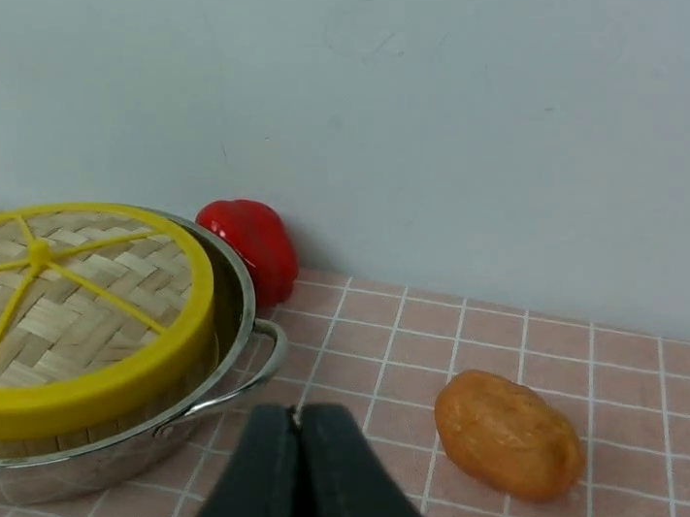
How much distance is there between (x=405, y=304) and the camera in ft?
2.32

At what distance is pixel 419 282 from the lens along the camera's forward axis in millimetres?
728

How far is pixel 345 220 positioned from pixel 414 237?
5.8 cm

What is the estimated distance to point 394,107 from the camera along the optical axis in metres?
0.64

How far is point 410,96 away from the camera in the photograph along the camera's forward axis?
2.081 feet

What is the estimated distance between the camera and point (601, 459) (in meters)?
0.57

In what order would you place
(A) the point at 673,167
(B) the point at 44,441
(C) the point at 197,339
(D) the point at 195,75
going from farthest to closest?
(D) the point at 195,75
(A) the point at 673,167
(C) the point at 197,339
(B) the point at 44,441

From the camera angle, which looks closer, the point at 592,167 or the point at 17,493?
the point at 17,493

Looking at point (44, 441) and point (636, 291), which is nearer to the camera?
point (44, 441)

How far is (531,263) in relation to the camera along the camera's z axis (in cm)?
68.7

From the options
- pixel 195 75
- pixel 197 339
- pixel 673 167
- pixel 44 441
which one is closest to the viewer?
pixel 44 441

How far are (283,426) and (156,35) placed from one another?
1.981ft

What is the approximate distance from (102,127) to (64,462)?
0.34m

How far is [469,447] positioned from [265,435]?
0.45 metres

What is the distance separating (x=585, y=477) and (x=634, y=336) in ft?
0.50

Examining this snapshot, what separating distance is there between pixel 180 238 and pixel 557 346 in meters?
0.29

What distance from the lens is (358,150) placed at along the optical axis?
2.204 ft

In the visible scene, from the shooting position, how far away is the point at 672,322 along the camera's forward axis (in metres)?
0.68

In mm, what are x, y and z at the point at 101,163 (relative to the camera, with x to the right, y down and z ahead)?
(-212, -83, 753)

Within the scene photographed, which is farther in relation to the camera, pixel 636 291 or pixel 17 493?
pixel 636 291

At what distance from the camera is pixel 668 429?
60.0 cm

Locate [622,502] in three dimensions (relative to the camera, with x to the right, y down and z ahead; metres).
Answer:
(0.164, 0.146, 0.547)

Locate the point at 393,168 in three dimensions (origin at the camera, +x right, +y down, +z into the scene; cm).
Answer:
(3.7, -6.9, 67.2)
